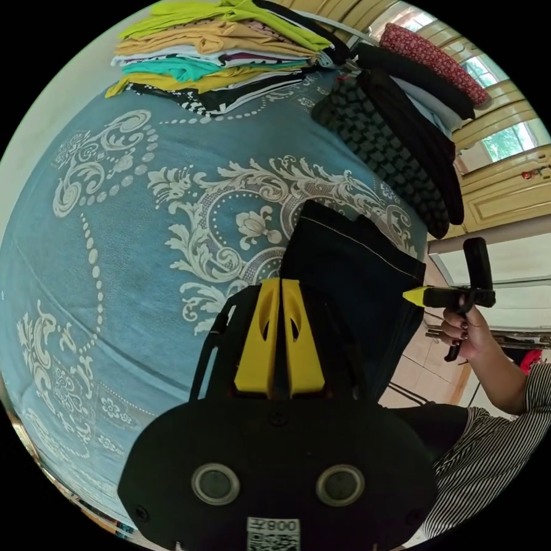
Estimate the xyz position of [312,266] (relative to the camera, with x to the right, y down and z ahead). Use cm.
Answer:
(6.3, -1.6, 29.1)

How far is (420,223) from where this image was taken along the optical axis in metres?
0.375

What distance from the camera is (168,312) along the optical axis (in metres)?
0.221

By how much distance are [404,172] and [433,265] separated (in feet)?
6.356

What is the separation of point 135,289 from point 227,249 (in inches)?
6.18

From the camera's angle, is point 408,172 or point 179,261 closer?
point 179,261

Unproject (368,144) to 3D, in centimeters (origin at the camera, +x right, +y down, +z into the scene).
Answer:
(20.9, -30.5, 29.9)

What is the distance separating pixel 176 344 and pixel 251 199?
252 mm

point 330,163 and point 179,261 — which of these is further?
point 330,163

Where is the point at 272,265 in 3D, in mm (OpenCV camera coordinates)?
(-5, -16, 265)

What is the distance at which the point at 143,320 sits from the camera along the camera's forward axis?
0.210m

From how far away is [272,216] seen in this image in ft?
0.898

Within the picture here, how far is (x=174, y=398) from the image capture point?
0.205m

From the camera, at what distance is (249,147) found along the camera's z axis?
27.5cm

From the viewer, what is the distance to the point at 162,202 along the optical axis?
0.231m

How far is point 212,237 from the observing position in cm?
24.8

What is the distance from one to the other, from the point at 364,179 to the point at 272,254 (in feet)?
0.963

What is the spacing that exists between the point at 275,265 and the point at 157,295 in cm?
18.5

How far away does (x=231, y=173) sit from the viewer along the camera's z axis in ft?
0.861

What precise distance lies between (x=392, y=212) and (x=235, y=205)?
1.169 ft

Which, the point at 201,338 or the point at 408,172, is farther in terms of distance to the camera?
the point at 408,172
